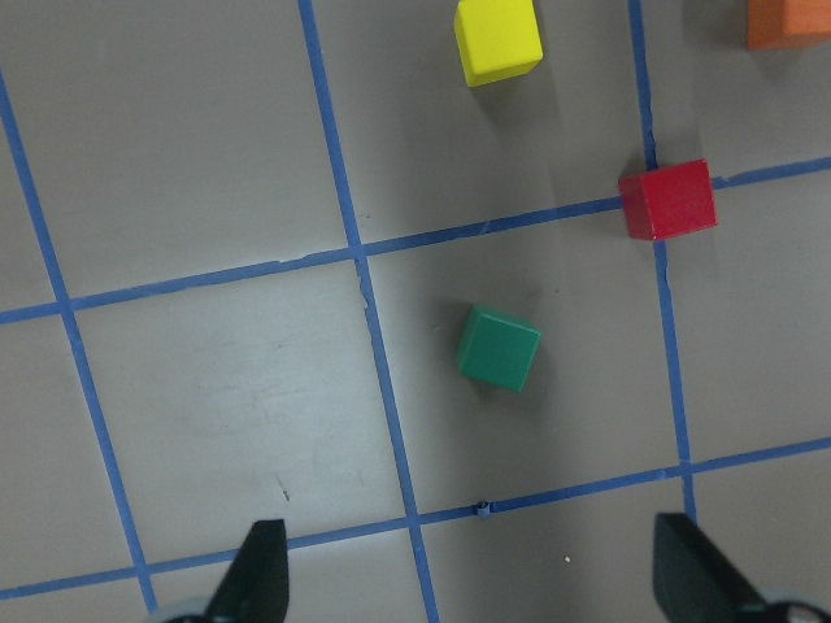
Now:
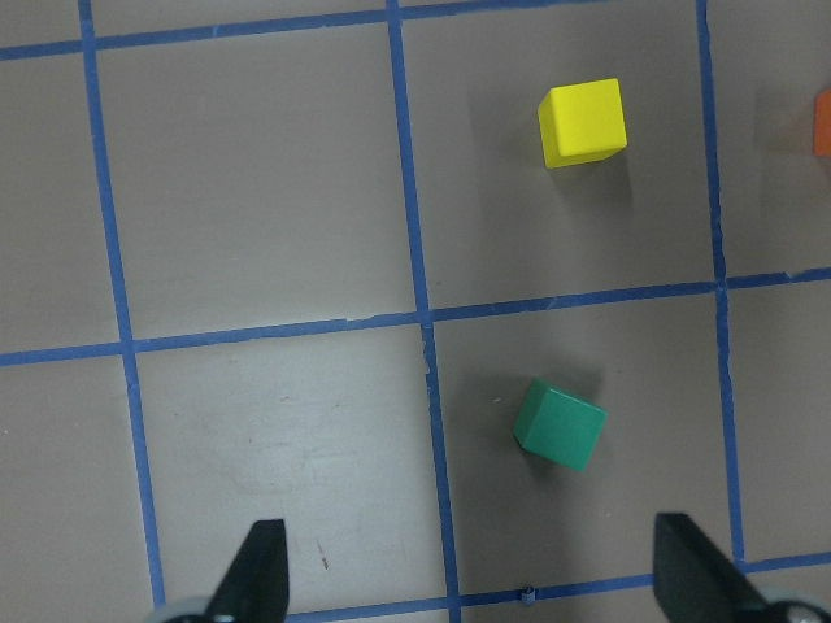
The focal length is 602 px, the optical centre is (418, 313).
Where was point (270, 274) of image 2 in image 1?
[197, 221]
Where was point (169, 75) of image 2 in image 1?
[64, 20]
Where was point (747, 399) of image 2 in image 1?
[686, 307]
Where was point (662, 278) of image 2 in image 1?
[595, 192]
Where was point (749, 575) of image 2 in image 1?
[694, 475]
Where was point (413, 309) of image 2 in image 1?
[345, 245]
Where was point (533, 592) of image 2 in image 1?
[487, 506]
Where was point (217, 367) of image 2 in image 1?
[156, 319]
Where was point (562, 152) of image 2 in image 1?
[476, 70]
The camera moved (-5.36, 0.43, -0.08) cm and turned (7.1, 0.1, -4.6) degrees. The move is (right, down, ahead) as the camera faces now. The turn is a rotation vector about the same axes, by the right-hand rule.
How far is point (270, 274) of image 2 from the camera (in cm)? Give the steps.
Match in image 1: (197, 221)
Lens distortion: small
Without the rotation = (197, 221) rotated by (-7.1, -0.1, 4.6) degrees = (204, 279)
Shift in x = 204 − 270 = -66 px
Pixels from centre = 204 − 418 = -214 px
Depth = (focal length × move right − pixels from centre × move ahead) / shift = (602 × (-5.36) − (-214) × (-0.08)) / (-66) = (-3226.72 − 17.12) / (-66) = -3243.84 / (-66) = 49.1 cm
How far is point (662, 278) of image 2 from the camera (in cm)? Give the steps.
Match in image 1: (595, 192)
Lens distortion: small
Without the rotation = (595, 192) rotated by (-7.1, -0.1, 4.6) degrees = (597, 282)
Shift in x = 597 − 662 = -65 px
Pixels from centre = 597 − 418 = 179 px
Depth = (focal length × move right − pixels from centre × move ahead) / shift = (602 × (-5.36) − 179 × (-0.08)) / (-65) = (-3226.72 − (-14.32)) / (-65) = -3212.4 / (-65) = 49.4 cm
